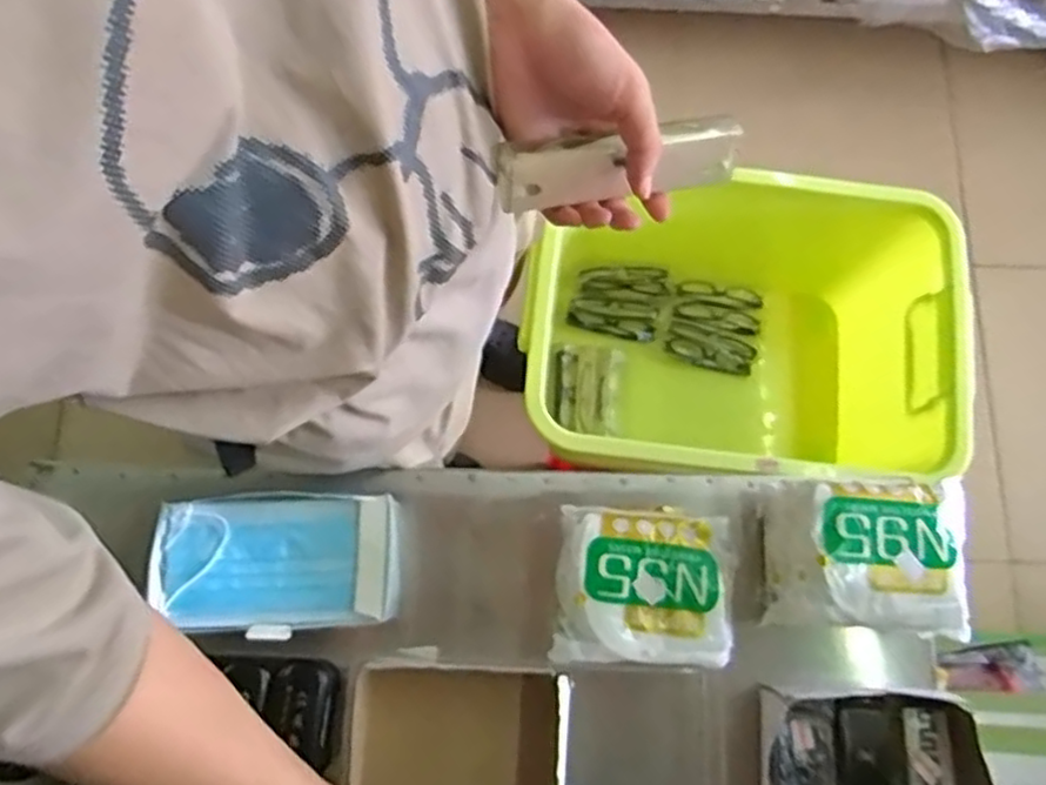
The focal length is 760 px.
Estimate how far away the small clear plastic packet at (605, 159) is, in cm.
46.1
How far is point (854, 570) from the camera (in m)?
0.579
